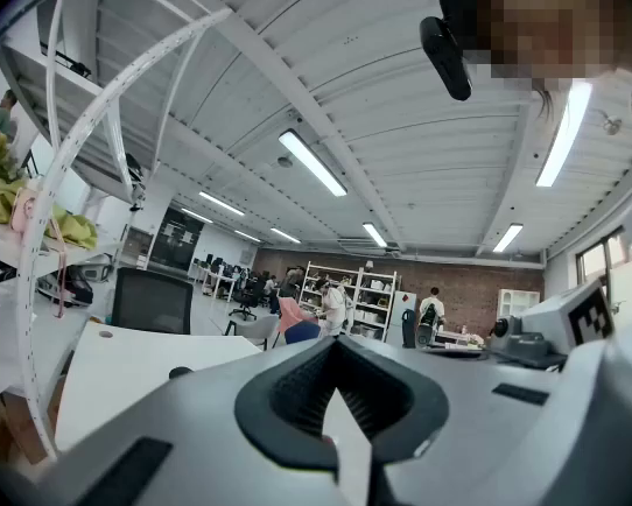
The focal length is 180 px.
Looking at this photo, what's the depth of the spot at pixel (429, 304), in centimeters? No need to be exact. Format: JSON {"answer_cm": 287}
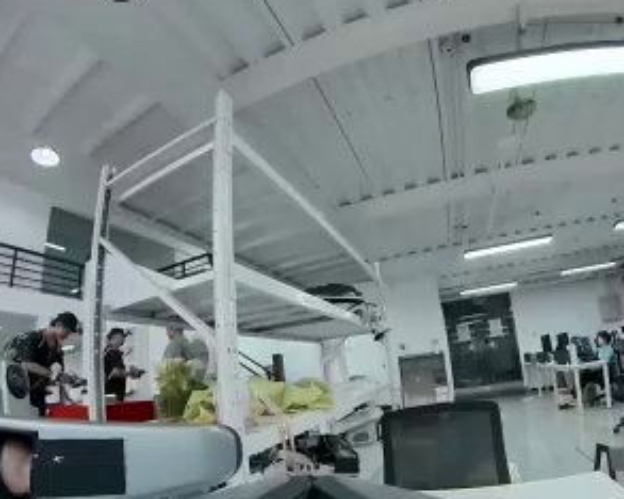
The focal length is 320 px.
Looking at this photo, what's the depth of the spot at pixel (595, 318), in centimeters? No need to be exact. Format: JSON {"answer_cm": 447}
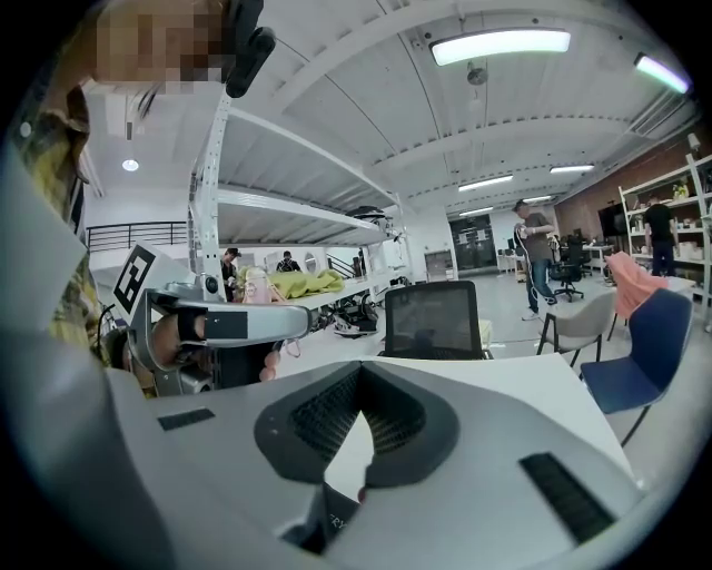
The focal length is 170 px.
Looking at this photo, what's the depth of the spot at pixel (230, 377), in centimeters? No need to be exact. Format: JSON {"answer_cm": 13}
